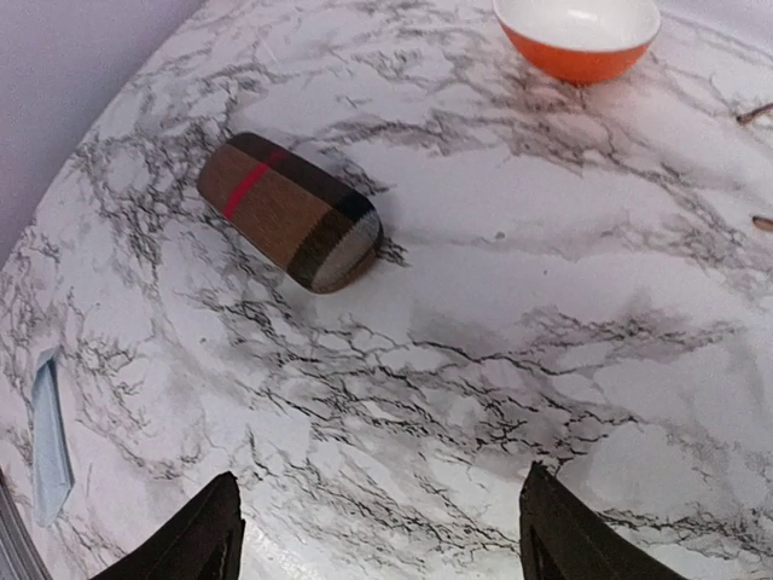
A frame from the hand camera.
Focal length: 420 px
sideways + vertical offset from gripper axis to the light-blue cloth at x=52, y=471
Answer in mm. Move 282 mm left and 170 mm down.
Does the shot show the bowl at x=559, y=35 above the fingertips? Yes.
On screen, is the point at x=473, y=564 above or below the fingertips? In the shot, the point at x=473, y=564 is below the fingertips.
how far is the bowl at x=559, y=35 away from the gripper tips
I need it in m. Something like 0.320 m.
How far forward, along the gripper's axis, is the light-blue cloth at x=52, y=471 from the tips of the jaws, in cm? That'd be 10.4 cm.
